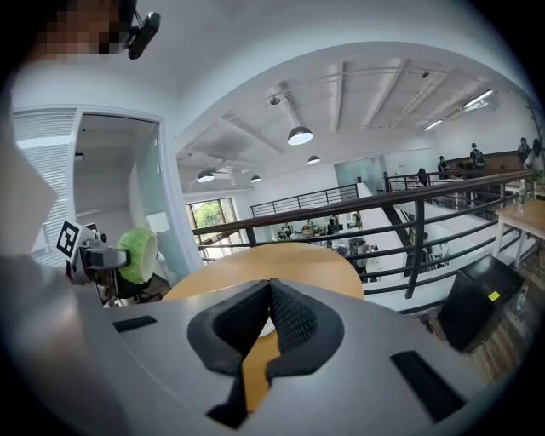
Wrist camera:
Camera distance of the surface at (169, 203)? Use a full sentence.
The surface at (169, 203) lies at roughly 3.7 feet from the camera.
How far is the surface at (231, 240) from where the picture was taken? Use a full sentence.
The distance from the camera to the surface at (231, 240) comes out to 20.9 feet.
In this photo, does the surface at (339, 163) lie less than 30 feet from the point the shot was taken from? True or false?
true
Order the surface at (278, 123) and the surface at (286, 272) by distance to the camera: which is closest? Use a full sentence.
Comparing the surface at (278, 123) with the surface at (286, 272), the nearer to the camera is the surface at (286, 272).
